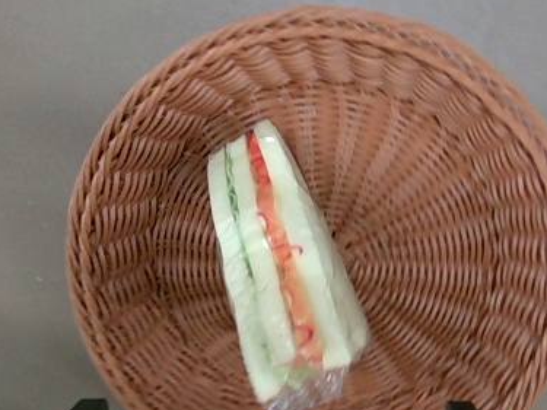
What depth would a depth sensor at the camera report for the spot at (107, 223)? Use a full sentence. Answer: Measured from the camera, the spot at (107, 223) is 0.338 metres away.
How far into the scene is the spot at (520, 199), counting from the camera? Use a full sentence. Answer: The spot at (520, 199) appears at a camera distance of 0.317 metres.
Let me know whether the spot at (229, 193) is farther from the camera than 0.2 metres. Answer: yes
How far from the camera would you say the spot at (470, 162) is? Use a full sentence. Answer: As far as I can tell, the spot at (470, 162) is 0.336 metres from the camera.
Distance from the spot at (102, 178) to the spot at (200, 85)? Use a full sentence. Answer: As the crow flies, the spot at (200, 85) to the spot at (102, 178) is 0.074 metres.
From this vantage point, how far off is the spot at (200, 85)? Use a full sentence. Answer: The distance between the lens and the spot at (200, 85) is 0.315 metres.
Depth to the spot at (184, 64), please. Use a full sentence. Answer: The range from the camera to the spot at (184, 64) is 0.303 metres.
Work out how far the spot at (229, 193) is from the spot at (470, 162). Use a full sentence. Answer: The actual distance between the spot at (229, 193) and the spot at (470, 162) is close to 0.146 metres.
